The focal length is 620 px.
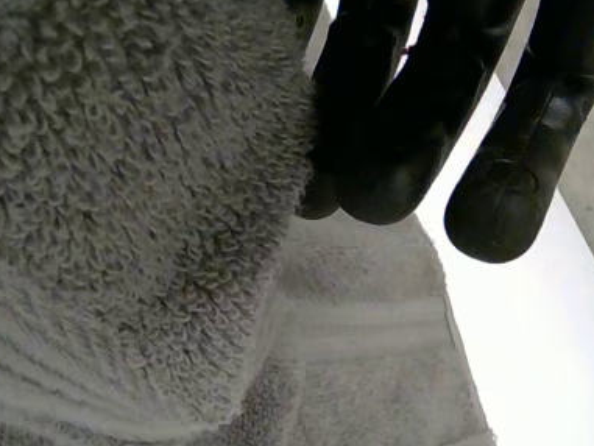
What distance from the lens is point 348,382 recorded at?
0.927ft

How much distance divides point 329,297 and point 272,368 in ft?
0.177

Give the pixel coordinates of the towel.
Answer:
[74, 209]

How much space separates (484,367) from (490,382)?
0.011 m

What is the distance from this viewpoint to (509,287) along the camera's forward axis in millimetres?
475

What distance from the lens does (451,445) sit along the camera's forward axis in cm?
31.8

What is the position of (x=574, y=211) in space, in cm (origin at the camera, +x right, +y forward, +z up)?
(29.4, 64.9, 1.2)

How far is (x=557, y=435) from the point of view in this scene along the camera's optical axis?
428mm

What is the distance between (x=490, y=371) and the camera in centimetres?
39.6

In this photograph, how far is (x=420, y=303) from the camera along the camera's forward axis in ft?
1.108

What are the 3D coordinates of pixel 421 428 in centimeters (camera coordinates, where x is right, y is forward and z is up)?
(6.3, 30.5, -10.4)

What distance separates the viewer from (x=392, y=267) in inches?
12.83

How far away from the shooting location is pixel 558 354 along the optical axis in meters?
0.485
